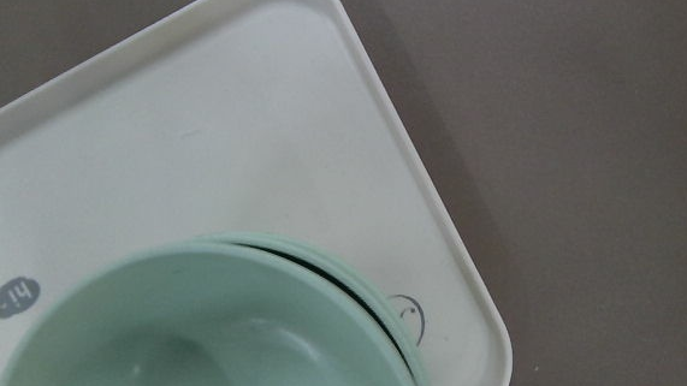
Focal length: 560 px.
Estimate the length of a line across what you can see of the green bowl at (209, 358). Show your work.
Physical span ≈ 13.5 cm
Opposite edges: (12, 358), (403, 358)
Span in pixels = 403 - 12 = 391 px
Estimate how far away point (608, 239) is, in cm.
23.8
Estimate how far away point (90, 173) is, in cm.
26.4
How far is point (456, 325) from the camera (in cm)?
24.1
